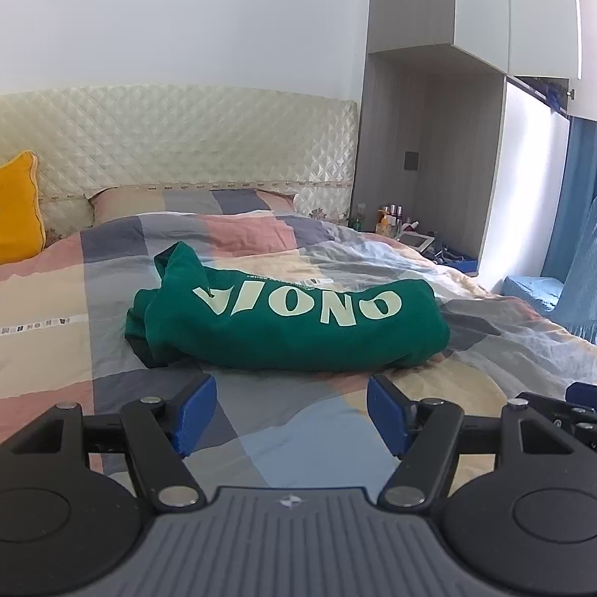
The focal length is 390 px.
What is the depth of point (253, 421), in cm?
46.4
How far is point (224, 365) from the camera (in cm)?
55.8
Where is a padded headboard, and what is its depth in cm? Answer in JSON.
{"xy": [92, 139], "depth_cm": 105.7}
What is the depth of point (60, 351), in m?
0.54
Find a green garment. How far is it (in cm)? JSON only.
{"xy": [237, 319], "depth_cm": 54.8}
